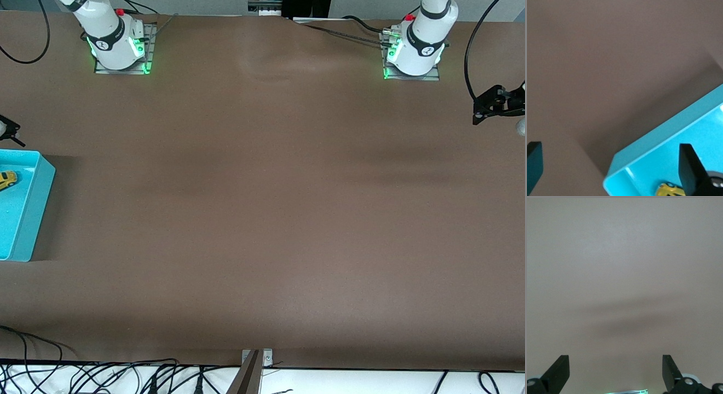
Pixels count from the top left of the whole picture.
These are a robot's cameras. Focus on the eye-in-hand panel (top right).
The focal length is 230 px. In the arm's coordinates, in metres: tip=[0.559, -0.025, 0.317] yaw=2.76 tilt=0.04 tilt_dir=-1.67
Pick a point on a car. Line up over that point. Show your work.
Car: at (668, 195)
Going straight down, the gripper lands at: (623, 80)
Offset right in the picture ≈ 0.090 m
Offset up in the picture ≈ -0.231 m
Picture right, in the arm's axes = (cos(yaw), sin(yaw)) = (cos(2.76), sin(2.76)) = (-0.928, 0.372)
Picture up, in the arm's axes = (-sin(yaw), cos(yaw)) = (-0.372, -0.928)
Move = offset right × picture right + offset up × picture up = 0.090 × (-0.928, 0.372) + (-0.231) × (-0.372, -0.928) = (0.002, 0.248) m
Goal = tip + move = (0.559, -0.025) + (0.002, 0.248) = (0.561, 0.223) m
Length of the move = √(0.002² + 0.248²) = 0.248 m
Lined up already (within 0.02 m)? 0.248 ≥ 0.02, so no
